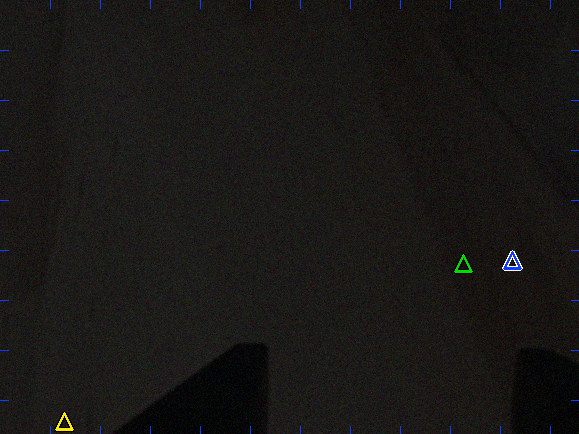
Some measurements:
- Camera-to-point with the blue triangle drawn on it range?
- The camera is 24 cm from the point with the blue triangle drawn on it.
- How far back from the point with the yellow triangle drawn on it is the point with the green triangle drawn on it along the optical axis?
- 3 cm more distance.
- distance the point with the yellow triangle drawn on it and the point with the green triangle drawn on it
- About 11 cm.
